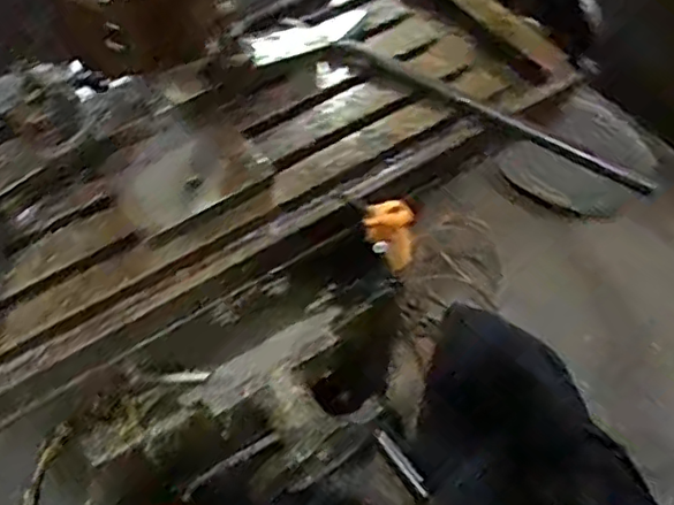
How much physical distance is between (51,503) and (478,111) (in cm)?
109.2

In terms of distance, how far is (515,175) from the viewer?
171.4 centimetres

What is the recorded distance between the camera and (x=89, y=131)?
0.559 m

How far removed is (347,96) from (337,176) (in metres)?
0.091

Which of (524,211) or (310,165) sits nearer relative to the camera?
(310,165)

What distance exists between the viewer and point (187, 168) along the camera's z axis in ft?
1.916

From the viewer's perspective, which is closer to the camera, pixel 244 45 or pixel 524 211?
pixel 244 45

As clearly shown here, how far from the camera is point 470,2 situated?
2.459 ft

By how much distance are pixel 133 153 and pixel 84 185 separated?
51mm

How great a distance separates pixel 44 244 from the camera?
0.546 metres

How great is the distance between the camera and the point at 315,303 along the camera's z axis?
70.4 cm

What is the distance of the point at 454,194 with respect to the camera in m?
1.669

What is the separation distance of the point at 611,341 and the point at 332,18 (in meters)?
1.198

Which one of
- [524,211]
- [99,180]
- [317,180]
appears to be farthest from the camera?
[524,211]

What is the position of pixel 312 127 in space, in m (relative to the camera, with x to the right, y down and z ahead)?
(-0.024, -0.120, 0.639)

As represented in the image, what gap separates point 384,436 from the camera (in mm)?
708

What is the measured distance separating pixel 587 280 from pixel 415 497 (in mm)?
1074

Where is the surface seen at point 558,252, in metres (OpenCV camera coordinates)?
(0.505, -0.003, 1.633)

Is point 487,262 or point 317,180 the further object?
point 487,262

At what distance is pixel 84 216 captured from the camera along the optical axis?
1.832 ft

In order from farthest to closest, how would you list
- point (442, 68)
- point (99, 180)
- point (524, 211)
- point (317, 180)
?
1. point (524, 211)
2. point (442, 68)
3. point (317, 180)
4. point (99, 180)

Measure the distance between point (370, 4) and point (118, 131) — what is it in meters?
0.325

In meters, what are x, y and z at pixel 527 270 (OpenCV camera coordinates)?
(0.446, 0.041, 1.673)
